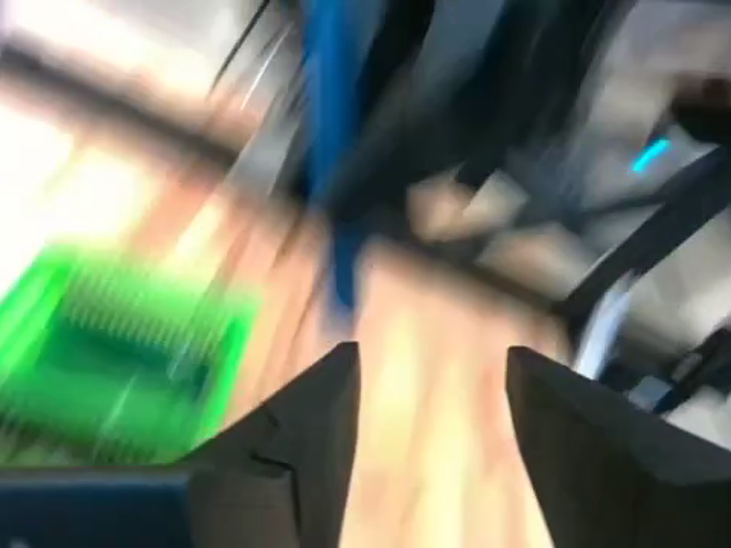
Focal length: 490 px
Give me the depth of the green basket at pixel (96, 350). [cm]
~39.1 cm
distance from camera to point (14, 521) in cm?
~3.7 cm
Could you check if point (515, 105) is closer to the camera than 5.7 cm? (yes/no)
no
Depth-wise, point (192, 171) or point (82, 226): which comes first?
point (82, 226)
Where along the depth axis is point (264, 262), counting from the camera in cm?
~54.1 cm
